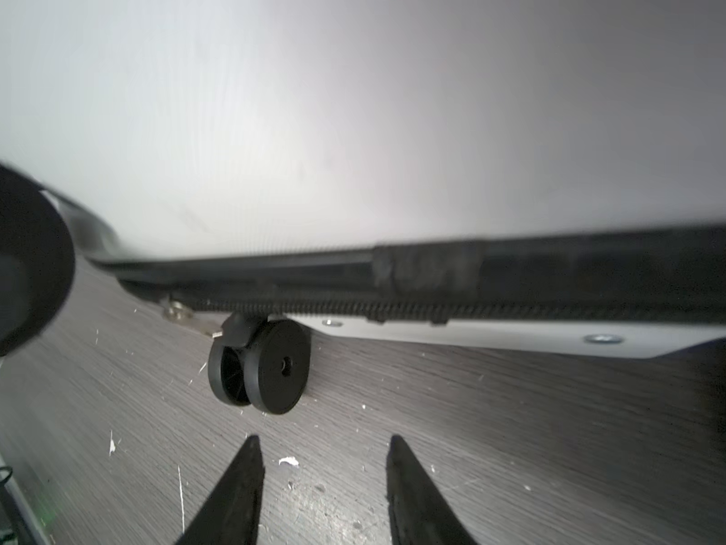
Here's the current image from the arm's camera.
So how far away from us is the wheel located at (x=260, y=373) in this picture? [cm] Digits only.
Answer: 17.0
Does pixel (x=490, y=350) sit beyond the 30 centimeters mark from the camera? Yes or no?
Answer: No.
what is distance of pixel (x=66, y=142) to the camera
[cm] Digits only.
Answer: 5.5
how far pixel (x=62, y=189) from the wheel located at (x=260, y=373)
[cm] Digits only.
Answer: 12.6
